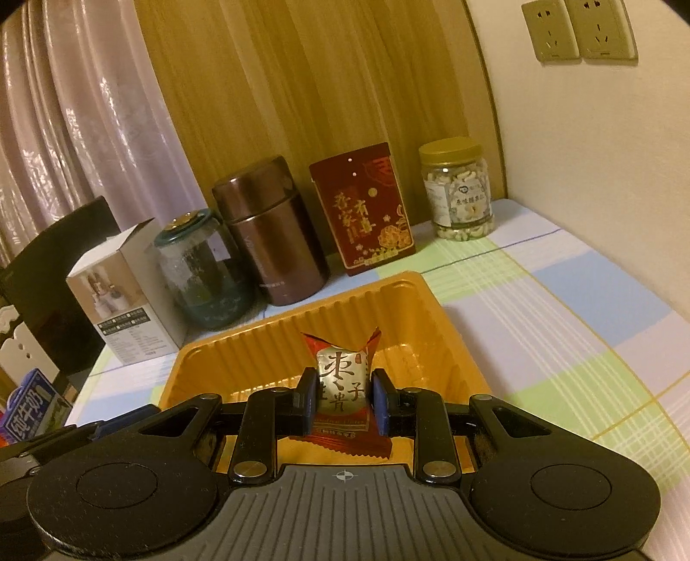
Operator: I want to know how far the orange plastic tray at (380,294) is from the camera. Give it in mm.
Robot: The depth is 304 millimetres.
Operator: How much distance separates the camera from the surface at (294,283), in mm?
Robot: Its depth is about 439 millimetres.
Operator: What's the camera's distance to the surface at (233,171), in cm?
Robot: Roughly 44.5 centimetres.
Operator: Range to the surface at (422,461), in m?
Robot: Maybe 0.060 metres.
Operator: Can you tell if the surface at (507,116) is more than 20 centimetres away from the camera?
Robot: yes
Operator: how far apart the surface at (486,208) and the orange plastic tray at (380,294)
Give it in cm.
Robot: Around 24.4 centimetres.
